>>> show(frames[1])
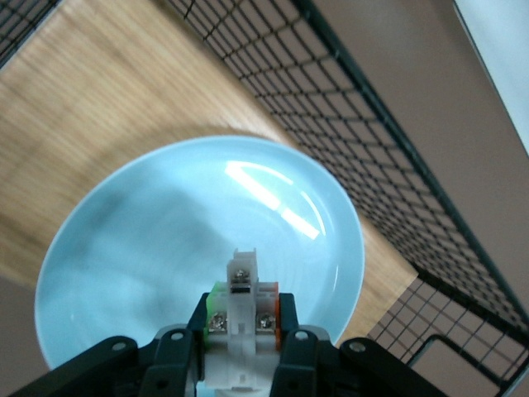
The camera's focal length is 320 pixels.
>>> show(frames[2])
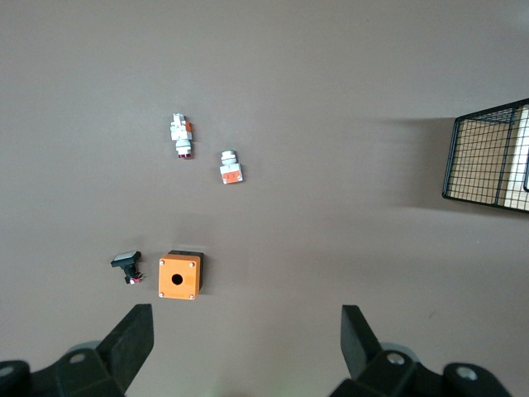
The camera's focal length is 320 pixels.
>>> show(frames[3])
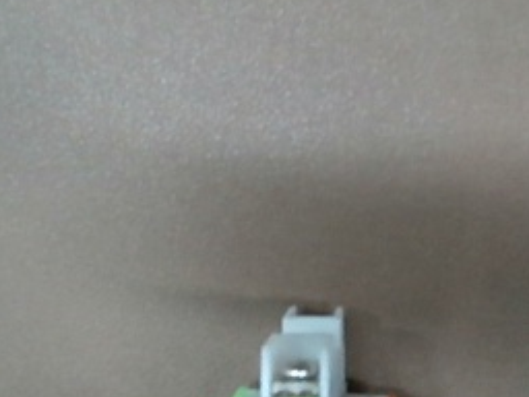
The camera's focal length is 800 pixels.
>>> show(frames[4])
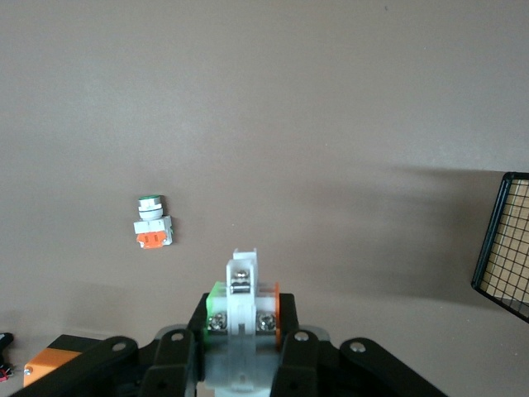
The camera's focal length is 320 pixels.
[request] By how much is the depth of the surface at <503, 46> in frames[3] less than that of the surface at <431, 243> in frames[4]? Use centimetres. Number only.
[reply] 26.6
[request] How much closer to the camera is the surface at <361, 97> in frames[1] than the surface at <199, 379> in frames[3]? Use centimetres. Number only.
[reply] 6.3
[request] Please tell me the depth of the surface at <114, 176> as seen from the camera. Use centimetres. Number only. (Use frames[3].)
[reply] 16.2
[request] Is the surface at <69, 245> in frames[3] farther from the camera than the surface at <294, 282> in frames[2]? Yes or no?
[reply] No.
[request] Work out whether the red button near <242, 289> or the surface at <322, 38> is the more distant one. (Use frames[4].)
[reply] surface at <322, 38>
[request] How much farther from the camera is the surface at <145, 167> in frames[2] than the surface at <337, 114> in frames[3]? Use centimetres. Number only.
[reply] 49.5
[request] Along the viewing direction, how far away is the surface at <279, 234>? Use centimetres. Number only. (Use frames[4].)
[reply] 41.4
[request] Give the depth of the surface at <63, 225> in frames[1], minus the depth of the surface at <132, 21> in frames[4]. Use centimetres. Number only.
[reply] -23.8
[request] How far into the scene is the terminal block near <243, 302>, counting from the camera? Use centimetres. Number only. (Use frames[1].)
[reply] 12.3
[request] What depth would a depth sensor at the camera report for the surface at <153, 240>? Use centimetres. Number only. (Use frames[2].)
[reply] 66.7
